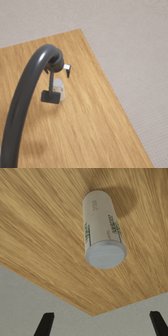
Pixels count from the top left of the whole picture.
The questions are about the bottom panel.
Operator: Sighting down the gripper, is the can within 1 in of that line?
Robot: Nope.
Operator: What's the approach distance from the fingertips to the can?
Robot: Roughly 3.4 in.
